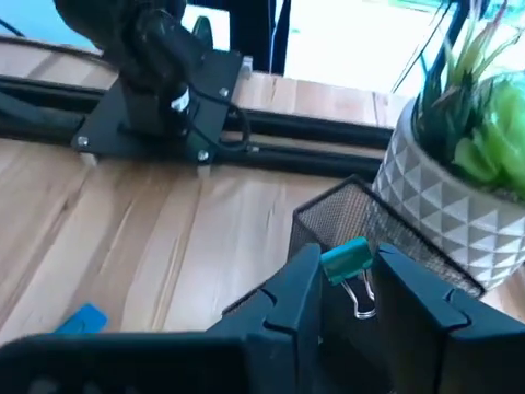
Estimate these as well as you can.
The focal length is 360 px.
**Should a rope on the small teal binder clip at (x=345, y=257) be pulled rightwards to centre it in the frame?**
no

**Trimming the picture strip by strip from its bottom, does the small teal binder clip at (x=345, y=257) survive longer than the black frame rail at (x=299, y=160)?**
no

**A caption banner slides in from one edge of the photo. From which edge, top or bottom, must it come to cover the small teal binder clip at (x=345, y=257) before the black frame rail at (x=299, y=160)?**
bottom

